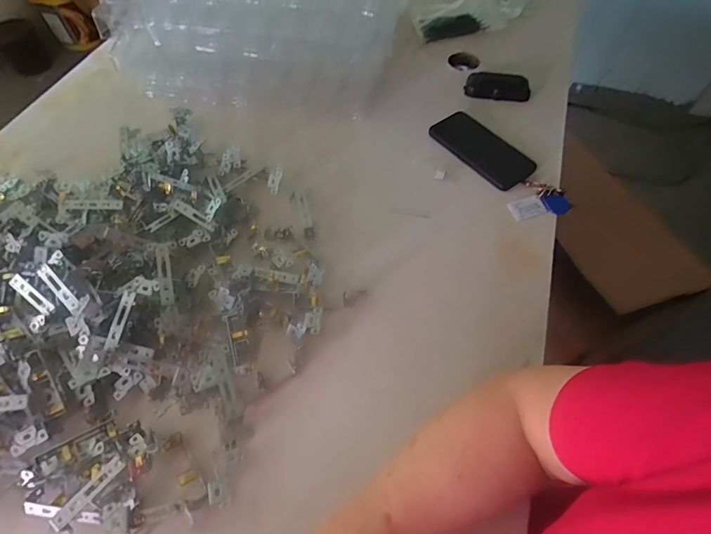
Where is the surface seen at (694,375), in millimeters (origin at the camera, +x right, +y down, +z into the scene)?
(206, 66, 245)

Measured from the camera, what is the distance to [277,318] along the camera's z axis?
47.6 centimetres

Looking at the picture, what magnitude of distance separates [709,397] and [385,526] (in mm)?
245

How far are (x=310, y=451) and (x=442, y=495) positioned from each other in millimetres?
148

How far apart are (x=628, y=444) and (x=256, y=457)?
32.3 cm

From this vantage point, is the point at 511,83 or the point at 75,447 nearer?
the point at 75,447

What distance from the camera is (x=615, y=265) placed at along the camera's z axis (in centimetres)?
124.0

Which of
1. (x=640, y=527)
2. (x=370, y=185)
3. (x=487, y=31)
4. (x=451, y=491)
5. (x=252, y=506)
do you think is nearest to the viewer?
(x=640, y=527)

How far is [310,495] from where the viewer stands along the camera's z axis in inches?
15.87

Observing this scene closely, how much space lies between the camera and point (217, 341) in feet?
1.53

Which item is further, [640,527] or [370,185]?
[370,185]

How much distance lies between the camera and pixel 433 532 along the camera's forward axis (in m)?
0.33

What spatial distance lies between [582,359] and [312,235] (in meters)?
0.73

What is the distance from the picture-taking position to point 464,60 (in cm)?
76.5

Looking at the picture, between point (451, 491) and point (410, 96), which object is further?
point (410, 96)

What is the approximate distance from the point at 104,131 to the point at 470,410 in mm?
735

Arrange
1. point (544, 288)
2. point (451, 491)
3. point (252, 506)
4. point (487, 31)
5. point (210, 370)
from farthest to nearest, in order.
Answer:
point (487, 31)
point (544, 288)
point (210, 370)
point (252, 506)
point (451, 491)

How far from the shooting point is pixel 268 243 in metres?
0.55

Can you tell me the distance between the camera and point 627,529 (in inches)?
8.82

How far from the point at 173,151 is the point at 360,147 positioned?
276 millimetres

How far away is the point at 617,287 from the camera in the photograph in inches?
52.31

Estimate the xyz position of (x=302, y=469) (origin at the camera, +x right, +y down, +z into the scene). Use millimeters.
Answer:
(-54, 208, 412)

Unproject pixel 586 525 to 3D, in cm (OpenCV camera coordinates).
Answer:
(14.4, 16.1, 25.1)
